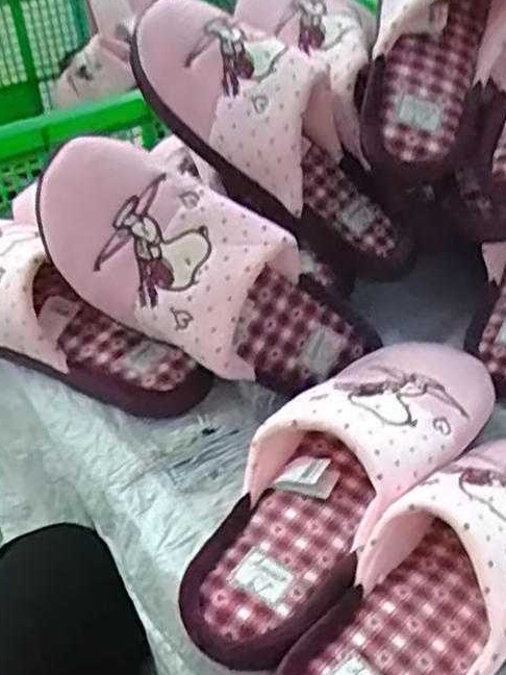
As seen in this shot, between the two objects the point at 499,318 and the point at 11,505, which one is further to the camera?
the point at 11,505

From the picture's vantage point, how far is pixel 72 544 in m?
0.54

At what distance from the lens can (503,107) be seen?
21.47 inches

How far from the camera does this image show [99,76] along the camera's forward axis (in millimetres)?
1293

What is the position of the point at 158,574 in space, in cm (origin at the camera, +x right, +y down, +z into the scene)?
(-5.9, 14.8, 44.0)

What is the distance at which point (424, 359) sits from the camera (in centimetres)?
48.3

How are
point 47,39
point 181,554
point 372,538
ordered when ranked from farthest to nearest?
point 47,39
point 181,554
point 372,538

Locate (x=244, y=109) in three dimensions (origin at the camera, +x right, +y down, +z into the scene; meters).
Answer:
(-0.004, -0.161, 0.542)

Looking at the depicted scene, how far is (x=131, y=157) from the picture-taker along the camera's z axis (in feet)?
1.63

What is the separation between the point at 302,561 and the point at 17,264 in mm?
283

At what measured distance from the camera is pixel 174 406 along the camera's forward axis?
523 millimetres

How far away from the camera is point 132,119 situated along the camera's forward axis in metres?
0.91

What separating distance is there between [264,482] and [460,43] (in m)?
0.36

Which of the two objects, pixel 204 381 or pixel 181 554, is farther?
pixel 204 381

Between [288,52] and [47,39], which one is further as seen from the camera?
[47,39]

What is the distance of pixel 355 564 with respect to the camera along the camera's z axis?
0.39m

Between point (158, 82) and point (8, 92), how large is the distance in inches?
34.48

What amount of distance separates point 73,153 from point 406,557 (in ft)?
1.11

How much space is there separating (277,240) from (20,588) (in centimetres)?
31.4

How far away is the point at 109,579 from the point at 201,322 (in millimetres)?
217

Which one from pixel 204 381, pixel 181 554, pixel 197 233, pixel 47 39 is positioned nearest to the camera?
pixel 181 554

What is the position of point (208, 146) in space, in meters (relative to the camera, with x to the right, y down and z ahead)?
(-0.031, -0.142, 0.567)

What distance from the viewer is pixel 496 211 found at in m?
0.53
